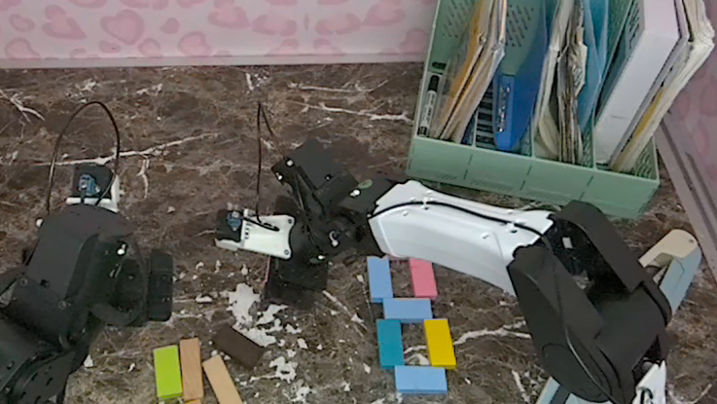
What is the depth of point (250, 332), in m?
0.931
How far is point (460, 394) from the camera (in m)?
0.879
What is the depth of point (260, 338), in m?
0.924
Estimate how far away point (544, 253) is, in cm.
54.6
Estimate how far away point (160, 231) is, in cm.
103.3
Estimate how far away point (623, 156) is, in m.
1.048
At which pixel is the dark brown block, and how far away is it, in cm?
(228, 340), 91.5 cm
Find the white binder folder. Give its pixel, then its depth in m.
(669, 36), 0.890 m
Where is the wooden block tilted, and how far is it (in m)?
(226, 390), 0.871 m
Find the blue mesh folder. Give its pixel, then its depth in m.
(515, 82), 1.199 m
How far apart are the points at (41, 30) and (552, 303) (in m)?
0.964
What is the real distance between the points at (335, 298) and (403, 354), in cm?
11.4
